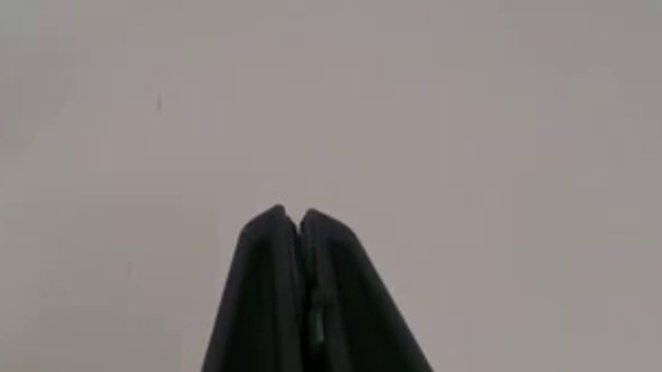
[request] camera distance: pixel 581,167 less than pixel 370,3?
[reply] Yes.
[request] Find the depth of pixel 621,260. I need it in millimeters.
[reply] 370
[request] Say which is nearer to the lens: pixel 89,131 or pixel 32,18.
[reply] pixel 89,131
[request] How much greater is the camera distance to pixel 253,74 than to pixel 483,240, in millimeters?
[reply] 89
[request] Work out how far pixel 89,131 is from pixel 483,240. I need it in millimeters.
[reply] 244
